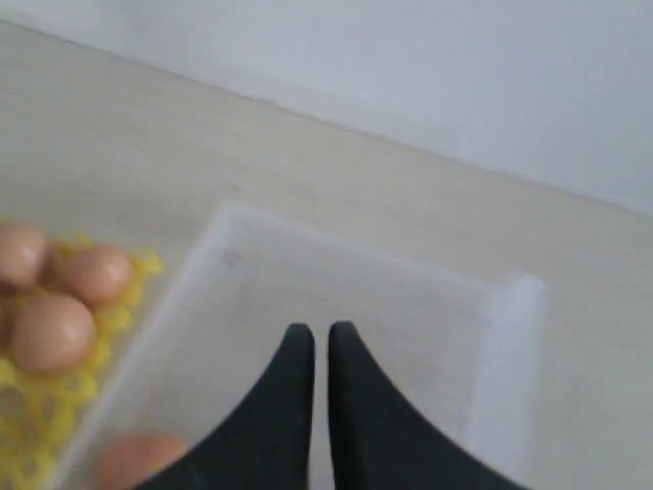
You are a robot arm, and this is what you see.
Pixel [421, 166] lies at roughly 0.507 m from the camera.
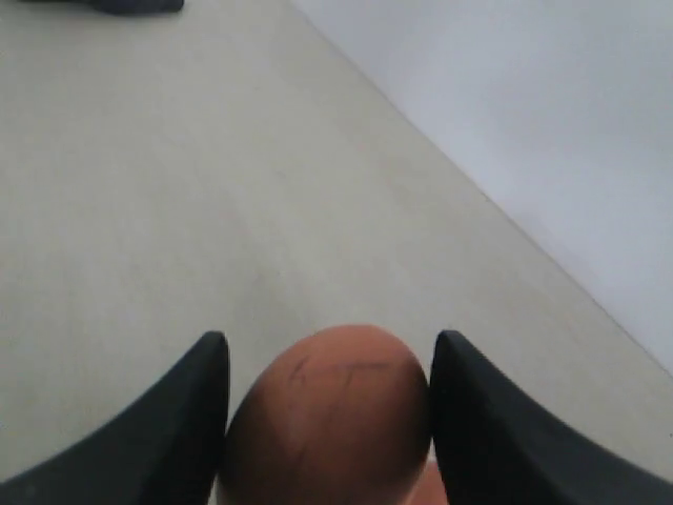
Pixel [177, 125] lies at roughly 0.424 m from the camera.
